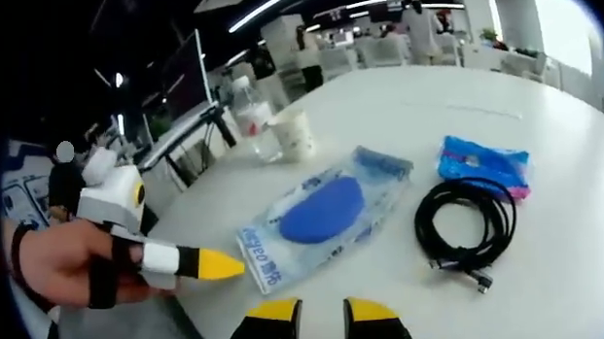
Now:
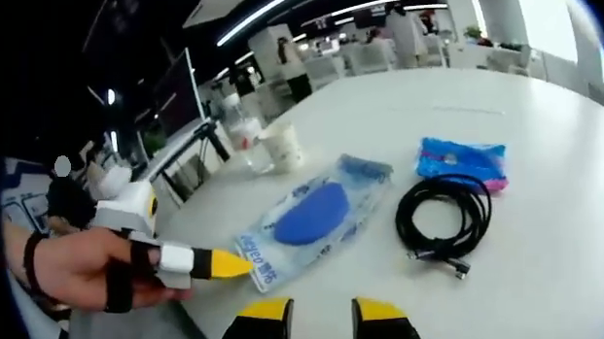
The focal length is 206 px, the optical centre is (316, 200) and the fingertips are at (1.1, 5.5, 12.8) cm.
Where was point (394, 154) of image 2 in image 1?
[413, 150]
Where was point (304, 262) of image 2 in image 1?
[313, 264]
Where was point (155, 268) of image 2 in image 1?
[138, 265]
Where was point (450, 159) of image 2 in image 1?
[472, 161]
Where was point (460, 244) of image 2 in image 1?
[483, 254]
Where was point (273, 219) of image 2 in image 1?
[280, 212]
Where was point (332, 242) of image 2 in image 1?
[344, 243]
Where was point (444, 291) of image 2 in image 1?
[464, 304]
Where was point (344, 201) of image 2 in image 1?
[359, 196]
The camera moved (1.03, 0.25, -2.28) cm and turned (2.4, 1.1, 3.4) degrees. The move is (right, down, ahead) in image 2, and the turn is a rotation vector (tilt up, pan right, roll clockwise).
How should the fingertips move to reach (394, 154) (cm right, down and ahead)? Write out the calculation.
In image 1: (413, 150)
Lens distortion: too large to triangulate
Depth: about 31.0 cm
Right of the camera: about 12.5 cm
Down from the camera: about -7.3 cm
Offset = (right, down, depth) - fingertips = (12.5, -7.3, 31.0) - (1.1, 5.5, 12.8) = (11.4, -12.8, 18.2) cm
Would the fingertips close on that exact spot? no
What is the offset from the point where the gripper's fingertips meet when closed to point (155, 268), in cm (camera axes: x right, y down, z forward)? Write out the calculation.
In image 1: (138, 265)
Lens distortion: too large to triangulate
Depth: about 13.6 cm
Right of the camera: about -14.6 cm
Down from the camera: about 6.2 cm
Offset = (right, down, depth) - fingertips = (-14.6, 6.2, 13.6) - (1.1, 5.5, 12.8) = (-15.7, 0.7, 0.8) cm
Would the fingertips close on that exact spot? no
